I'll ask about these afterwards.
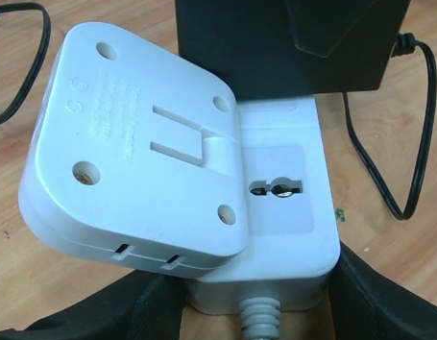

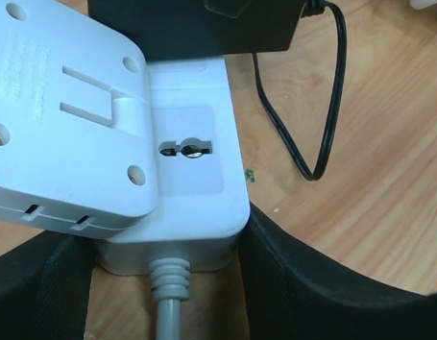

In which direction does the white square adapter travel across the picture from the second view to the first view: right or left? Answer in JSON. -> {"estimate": "right"}
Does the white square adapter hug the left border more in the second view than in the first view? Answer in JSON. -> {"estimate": "yes"}
